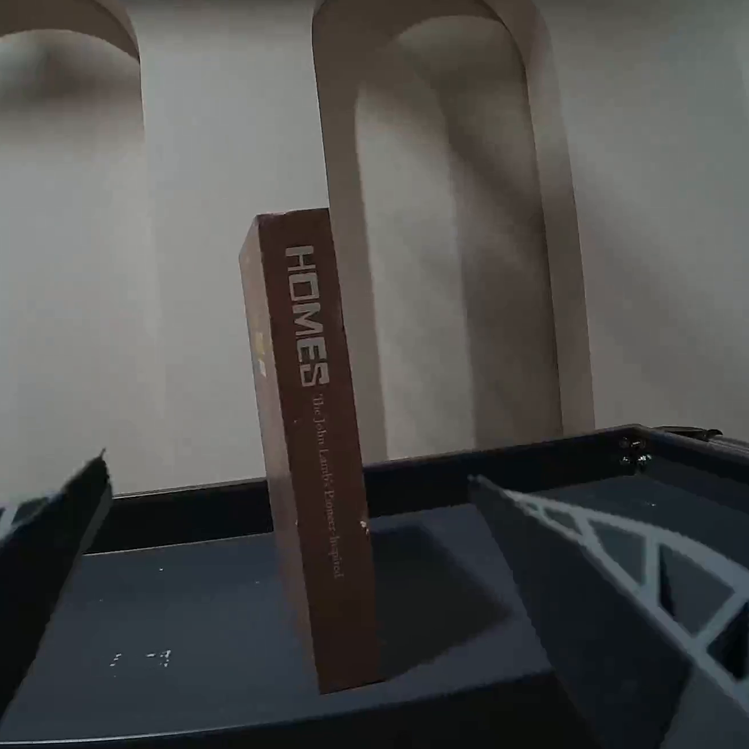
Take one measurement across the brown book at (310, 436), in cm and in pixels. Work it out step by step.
True span: about 26.9 cm
Edge pixels: (281, 213), (343, 688)
Span in the image = sqrt((343 - 281)^2 + (688 - 213)^2) = 479 px
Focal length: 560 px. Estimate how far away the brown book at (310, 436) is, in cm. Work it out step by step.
Depth = focal length * true span / span in the image = 560 * 26.9 / 479 = 31.4 cm
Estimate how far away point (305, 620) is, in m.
0.314
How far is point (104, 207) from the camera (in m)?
1.659
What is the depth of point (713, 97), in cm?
178.1
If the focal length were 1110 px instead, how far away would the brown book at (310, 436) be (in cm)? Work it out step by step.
Depth = focal length * true span / span in the image = 1110 * 26.9 / 479 = 62.3 cm
